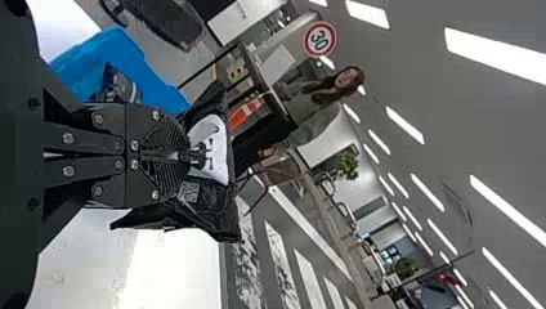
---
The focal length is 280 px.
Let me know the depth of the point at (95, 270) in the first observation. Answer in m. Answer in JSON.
{"result_m": 0.3}
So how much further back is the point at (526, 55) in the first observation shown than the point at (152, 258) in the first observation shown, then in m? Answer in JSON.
{"result_m": 1.7}
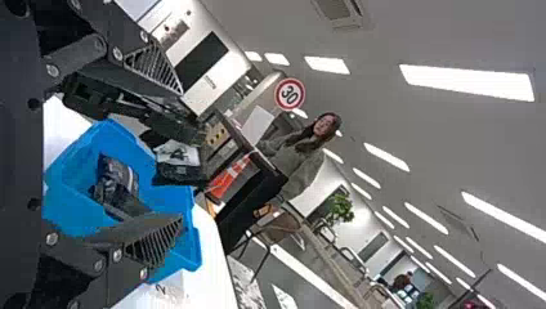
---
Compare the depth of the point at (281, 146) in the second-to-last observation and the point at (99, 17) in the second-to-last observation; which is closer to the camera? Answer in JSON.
{"result": "point at (281, 146) in the second-to-last observation"}
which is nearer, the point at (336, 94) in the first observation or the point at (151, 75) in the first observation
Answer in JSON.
{"result": "point at (151, 75) in the first observation"}
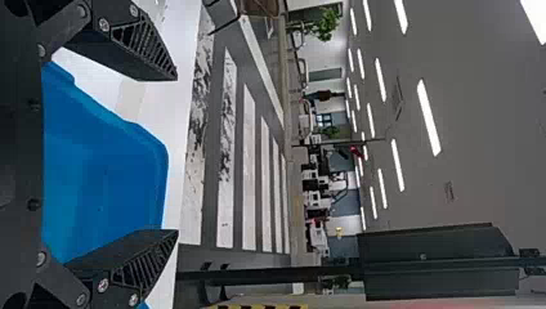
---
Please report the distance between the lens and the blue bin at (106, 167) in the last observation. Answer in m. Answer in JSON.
{"result_m": 0.4}
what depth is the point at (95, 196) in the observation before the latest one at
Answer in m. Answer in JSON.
{"result_m": 0.4}
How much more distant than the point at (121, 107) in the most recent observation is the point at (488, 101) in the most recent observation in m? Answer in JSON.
{"result_m": 2.5}
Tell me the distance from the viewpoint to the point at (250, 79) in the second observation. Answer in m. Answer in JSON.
{"result_m": 7.4}
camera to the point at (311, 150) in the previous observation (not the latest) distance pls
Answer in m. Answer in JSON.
{"result_m": 2.2}
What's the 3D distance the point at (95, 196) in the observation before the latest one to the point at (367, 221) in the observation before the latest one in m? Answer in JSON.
{"result_m": 8.1}
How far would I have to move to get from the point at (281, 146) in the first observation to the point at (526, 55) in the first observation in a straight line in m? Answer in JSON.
{"result_m": 1.9}
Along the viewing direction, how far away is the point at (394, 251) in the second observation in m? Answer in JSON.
{"result_m": 7.7}
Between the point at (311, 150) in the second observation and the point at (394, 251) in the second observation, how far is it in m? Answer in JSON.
{"result_m": 6.8}
